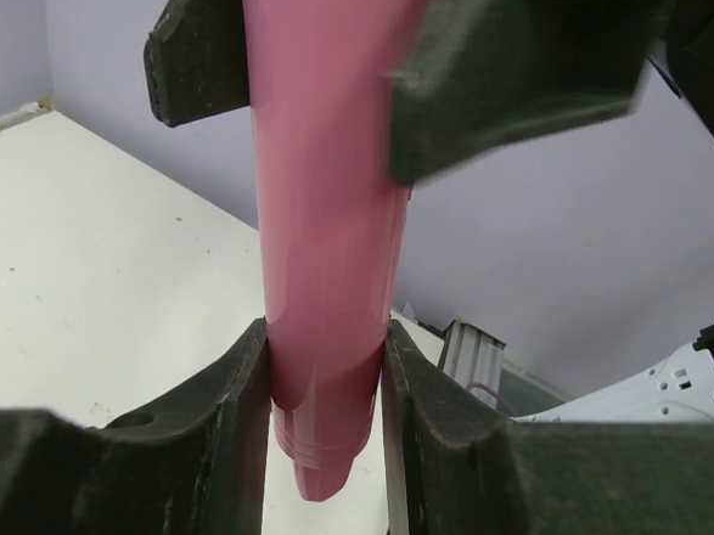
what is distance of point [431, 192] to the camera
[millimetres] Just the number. 648
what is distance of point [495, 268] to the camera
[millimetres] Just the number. 688
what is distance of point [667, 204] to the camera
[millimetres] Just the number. 561
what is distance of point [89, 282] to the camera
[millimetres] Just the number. 558
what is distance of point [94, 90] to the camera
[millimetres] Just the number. 727
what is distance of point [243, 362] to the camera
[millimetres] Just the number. 104
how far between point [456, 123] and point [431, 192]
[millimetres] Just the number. 597
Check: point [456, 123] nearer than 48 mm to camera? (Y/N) N
